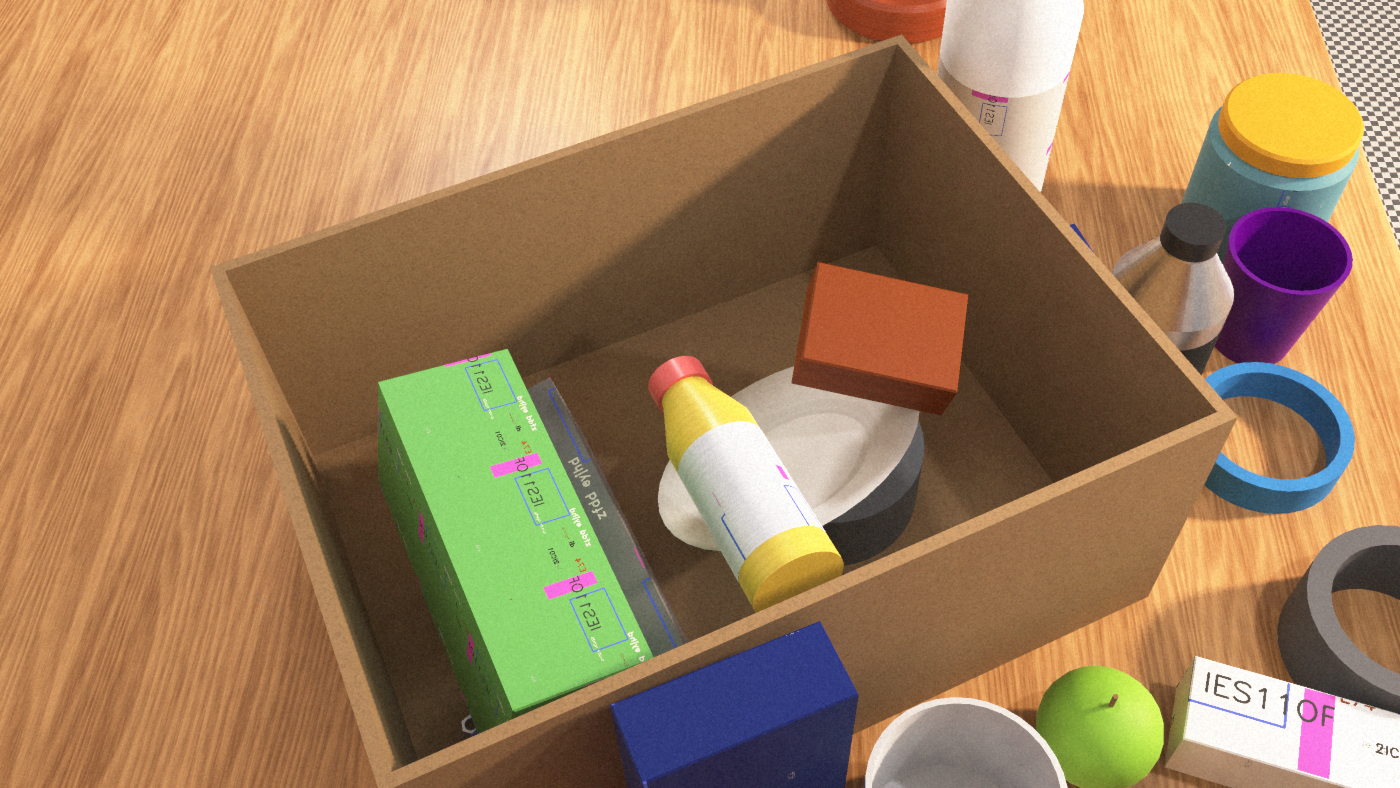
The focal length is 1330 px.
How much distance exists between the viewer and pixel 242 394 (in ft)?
2.753

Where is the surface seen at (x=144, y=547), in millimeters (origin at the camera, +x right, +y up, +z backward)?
(-323, -89, -775)

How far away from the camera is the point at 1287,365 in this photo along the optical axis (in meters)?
0.825

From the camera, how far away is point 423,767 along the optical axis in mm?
513

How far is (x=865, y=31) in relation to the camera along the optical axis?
3.336 ft

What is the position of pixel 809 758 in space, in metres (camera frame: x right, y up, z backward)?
(0.046, -0.153, -0.558)

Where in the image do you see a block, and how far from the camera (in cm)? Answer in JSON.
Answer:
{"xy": [881, 339], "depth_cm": 64.8}

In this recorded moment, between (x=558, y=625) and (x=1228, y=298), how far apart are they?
399mm

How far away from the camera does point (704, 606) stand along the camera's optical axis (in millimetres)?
736

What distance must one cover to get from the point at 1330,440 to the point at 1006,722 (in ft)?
1.006

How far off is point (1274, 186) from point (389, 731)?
1.932 ft

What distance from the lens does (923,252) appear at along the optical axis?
828 mm

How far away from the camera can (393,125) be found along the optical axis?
984 millimetres

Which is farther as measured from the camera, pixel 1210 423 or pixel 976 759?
pixel 976 759

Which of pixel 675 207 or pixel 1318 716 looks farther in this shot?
pixel 675 207

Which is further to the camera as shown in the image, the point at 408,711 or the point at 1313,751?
the point at 408,711

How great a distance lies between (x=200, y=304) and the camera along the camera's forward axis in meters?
0.885

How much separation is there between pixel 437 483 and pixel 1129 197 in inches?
21.72
